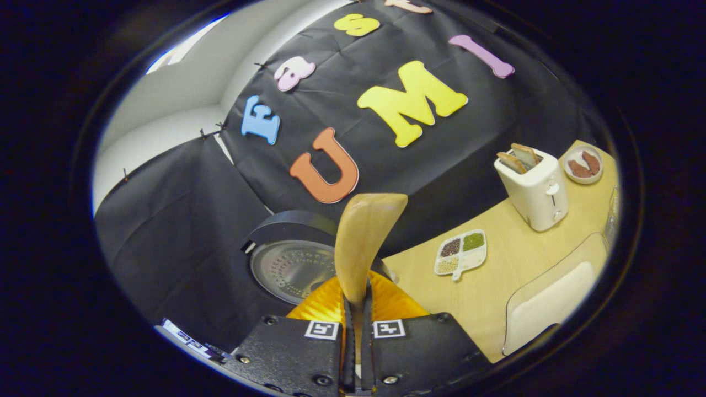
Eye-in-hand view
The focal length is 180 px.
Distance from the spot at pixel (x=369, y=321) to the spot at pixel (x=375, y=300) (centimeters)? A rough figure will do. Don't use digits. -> two centimetres
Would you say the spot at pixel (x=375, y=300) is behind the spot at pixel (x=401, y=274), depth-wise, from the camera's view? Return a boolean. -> false
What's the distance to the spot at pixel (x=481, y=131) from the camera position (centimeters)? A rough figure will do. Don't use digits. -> forty-nine centimetres
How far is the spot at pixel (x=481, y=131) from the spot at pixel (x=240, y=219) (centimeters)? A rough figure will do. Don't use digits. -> one hundred nineteen centimetres
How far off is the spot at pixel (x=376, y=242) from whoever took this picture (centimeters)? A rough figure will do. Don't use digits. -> nine centimetres
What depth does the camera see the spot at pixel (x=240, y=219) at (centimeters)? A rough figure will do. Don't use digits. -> eighty centimetres
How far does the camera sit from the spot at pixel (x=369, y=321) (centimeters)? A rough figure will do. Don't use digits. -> seven centimetres
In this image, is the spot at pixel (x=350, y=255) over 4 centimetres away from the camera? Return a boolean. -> true
